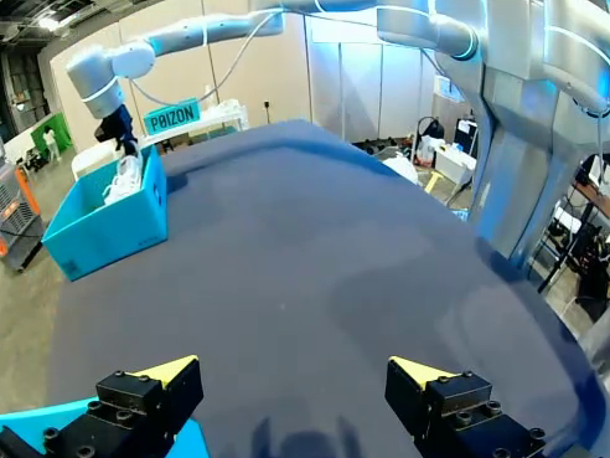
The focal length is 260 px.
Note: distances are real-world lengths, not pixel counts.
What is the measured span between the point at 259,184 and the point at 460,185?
2.18m

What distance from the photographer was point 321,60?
200.1 cm

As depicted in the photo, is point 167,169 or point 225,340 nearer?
point 225,340

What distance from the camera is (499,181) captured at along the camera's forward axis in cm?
65.9

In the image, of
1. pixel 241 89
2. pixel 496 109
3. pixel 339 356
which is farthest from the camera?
pixel 241 89

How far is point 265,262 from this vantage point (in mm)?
473

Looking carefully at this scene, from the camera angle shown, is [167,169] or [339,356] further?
[167,169]

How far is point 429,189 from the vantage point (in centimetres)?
216.2

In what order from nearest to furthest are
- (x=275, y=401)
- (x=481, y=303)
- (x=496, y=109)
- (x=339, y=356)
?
(x=275, y=401)
(x=339, y=356)
(x=481, y=303)
(x=496, y=109)

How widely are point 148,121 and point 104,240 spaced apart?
4.891 ft

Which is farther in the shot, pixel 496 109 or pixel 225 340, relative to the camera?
pixel 496 109

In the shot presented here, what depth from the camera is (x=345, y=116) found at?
2463 millimetres

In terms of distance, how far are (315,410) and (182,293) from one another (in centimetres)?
30.1

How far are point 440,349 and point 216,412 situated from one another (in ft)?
1.07

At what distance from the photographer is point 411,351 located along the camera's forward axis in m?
0.32

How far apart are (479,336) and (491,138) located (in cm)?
68.8

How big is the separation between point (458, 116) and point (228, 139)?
104.52 inches

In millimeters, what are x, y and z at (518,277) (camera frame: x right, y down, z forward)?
(445, 82, 403)

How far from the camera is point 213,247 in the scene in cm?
51.4

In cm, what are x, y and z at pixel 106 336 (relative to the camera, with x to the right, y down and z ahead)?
(-36.1, 18.3, 34.3)

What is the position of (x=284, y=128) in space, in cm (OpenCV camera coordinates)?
(-8.7, -44.8, 110.3)

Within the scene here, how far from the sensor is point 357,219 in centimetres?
56.0

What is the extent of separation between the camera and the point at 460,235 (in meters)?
0.51
